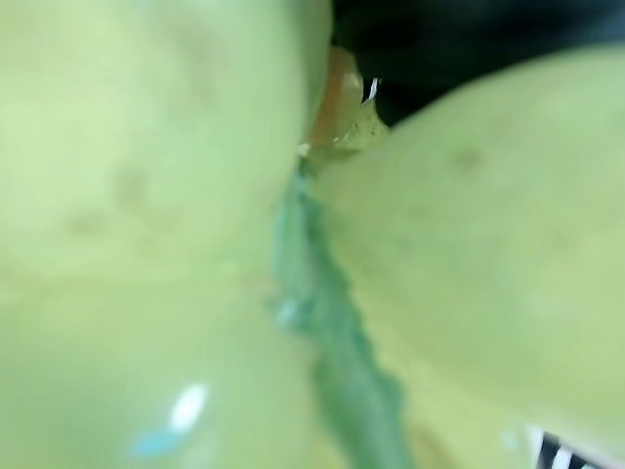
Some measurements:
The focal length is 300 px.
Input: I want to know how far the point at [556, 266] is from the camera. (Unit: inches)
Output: 2.5 in
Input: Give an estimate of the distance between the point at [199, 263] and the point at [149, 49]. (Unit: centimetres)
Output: 5.0 cm
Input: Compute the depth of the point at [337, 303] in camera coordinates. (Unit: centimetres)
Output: 8.6 cm
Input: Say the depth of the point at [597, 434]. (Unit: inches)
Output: 2.7 in
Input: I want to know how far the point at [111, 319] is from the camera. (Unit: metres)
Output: 0.071 m
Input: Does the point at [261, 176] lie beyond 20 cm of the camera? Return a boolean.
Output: false
